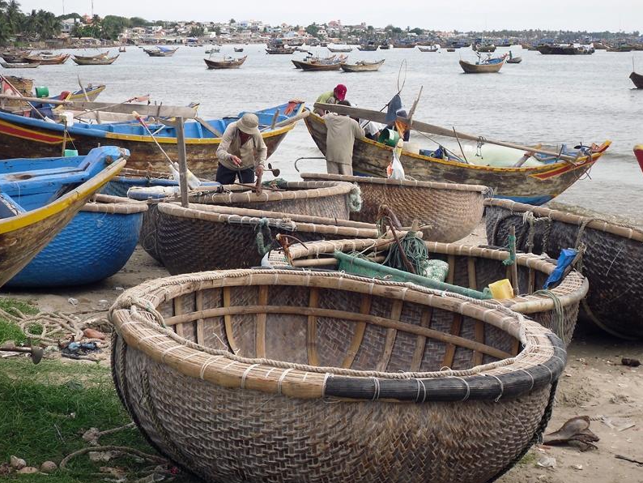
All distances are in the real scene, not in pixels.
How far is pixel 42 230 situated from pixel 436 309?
2087 mm

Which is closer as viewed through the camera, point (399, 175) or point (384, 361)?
point (384, 361)

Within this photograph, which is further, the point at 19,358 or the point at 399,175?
the point at 399,175

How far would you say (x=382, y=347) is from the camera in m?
4.57

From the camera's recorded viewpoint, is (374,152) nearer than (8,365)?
No

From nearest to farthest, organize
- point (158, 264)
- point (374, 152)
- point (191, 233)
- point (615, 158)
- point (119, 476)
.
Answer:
point (119, 476), point (191, 233), point (158, 264), point (374, 152), point (615, 158)

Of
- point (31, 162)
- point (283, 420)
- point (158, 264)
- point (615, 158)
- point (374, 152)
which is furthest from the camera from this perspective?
point (615, 158)

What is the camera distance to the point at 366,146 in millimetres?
12573

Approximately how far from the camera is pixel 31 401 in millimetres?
4370

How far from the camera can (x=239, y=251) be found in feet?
22.6

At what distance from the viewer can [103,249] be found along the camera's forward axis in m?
7.37

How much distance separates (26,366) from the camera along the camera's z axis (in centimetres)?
494

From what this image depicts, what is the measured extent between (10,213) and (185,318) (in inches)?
46.5

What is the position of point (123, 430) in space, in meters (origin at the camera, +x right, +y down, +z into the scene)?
(-1.01, 0.96, 4.20)

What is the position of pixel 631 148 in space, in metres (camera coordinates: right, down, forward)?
(9.36, -2.80, 25.04)

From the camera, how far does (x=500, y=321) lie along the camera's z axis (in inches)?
156

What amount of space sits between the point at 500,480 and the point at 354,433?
1372 mm

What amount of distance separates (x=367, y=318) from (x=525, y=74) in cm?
6986

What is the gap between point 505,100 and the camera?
147 ft

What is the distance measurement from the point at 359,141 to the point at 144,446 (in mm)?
9009

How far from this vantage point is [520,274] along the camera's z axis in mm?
6036

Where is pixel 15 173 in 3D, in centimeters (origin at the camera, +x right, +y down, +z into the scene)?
(-198, -44, 538)

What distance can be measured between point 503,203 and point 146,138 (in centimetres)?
704
